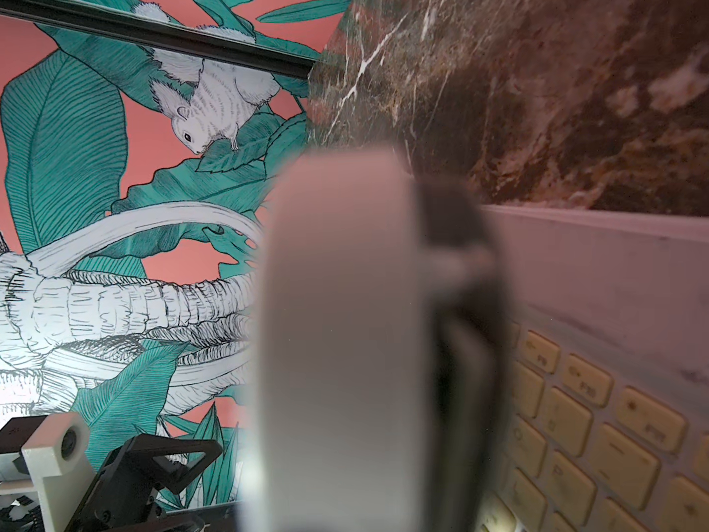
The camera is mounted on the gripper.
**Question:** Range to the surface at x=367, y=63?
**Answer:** ~33.9 cm

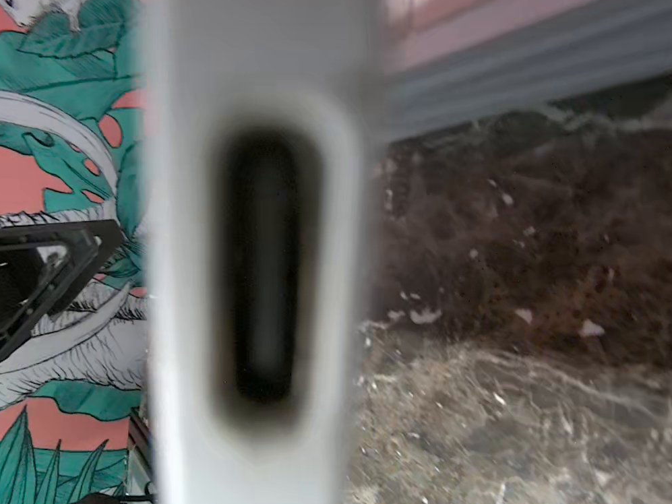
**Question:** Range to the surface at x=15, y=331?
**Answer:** ~20.4 cm

